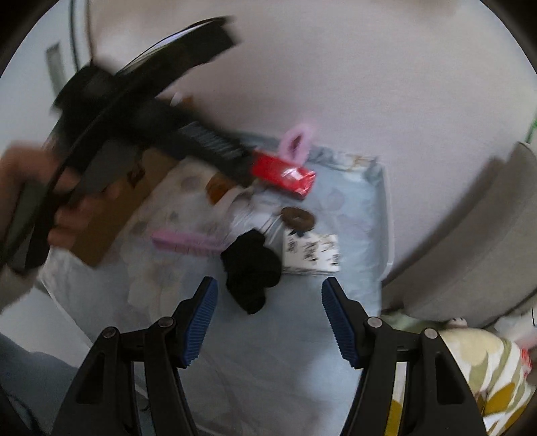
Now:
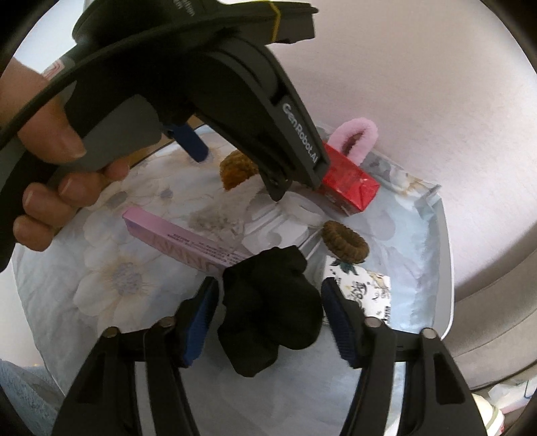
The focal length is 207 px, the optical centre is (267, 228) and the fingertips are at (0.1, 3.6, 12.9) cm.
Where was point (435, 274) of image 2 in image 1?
[382, 226]
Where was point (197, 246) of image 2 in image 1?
[204, 243]
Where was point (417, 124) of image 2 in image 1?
[349, 115]
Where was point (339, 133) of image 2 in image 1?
[285, 140]
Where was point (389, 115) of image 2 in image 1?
[326, 113]
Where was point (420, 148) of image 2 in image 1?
[356, 132]
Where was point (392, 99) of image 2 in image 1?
[322, 101]
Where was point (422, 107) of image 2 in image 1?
[350, 100]
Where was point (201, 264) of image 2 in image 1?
[209, 253]
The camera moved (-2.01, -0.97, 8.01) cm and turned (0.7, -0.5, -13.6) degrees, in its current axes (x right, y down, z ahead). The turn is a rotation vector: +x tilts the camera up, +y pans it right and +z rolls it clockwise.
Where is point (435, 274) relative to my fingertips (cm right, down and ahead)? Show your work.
Match in image 1: (382, 226)
Lens distortion: too large to triangulate
Depth by eye ≈ 14.3 cm
Right of the camera ≈ 15.8 cm
Down from the camera ≈ 4.3 cm
Offset = (right, down, depth) - fingertips = (15.8, 4.3, 14.3) - (0.1, 3.6, 12.9) = (15.7, 0.7, 1.4) cm
Between the fingers? no
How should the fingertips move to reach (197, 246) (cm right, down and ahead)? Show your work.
Match in image 1: (204, 243)
Lens distortion: too large to triangulate
Depth by eye ≈ 12.2 cm
Right of the camera ≈ -4.3 cm
Down from the camera ≈ 1.1 cm
Offset = (right, down, depth) - fingertips = (-4.3, 1.1, 12.2) - (0.1, 3.6, 12.9) = (-4.4, -2.5, -0.7) cm
Between the fingers? no
